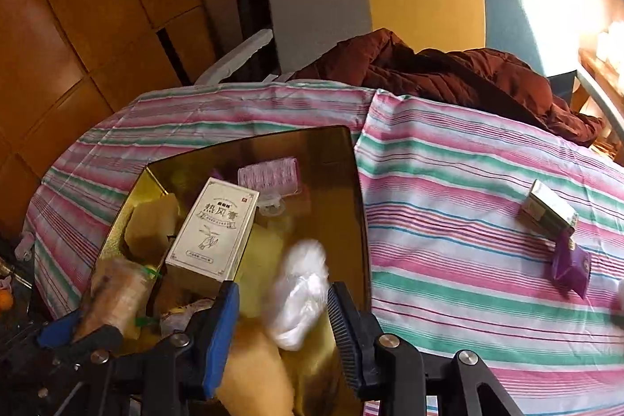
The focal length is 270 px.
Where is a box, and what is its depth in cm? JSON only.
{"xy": [207, 249], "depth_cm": 21.3}
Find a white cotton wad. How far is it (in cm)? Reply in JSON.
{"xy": [296, 301], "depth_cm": 16.8}
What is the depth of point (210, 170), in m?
0.345
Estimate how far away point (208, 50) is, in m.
1.200
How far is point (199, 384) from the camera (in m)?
0.063
